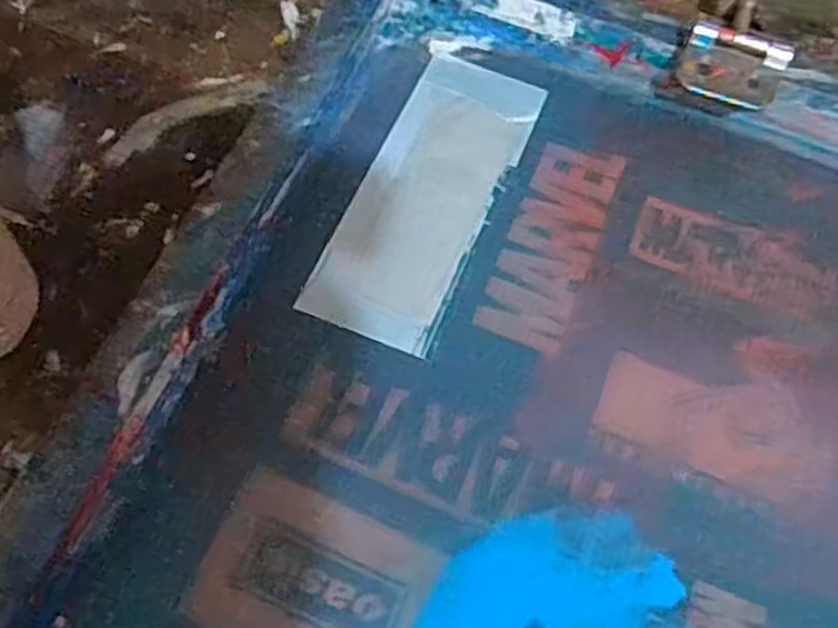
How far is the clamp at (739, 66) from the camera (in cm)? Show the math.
Endpoints: (680, 50), (779, 88)
Actual size ≈ 6.6 cm
Size in the image = √((779 - 680)² + (88 - 50)²) = 106 px
Focal length ≈ 840 px
Distance from the camera = focal length × actual size / size in the image = 840 × 6.6 / 106 = 52.3 cm
